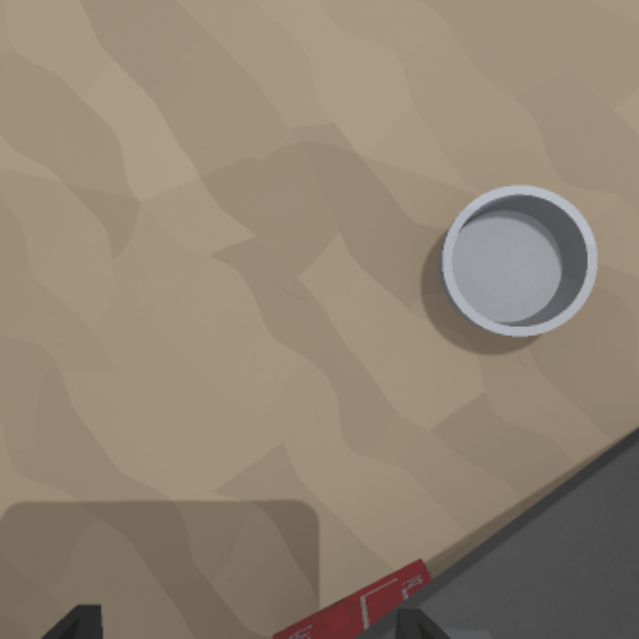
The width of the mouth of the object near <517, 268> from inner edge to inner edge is 3 centimeters.
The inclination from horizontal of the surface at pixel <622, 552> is 28°.
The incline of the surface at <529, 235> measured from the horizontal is 0°.
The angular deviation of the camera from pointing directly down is 1°.
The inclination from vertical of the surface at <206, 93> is 90°.
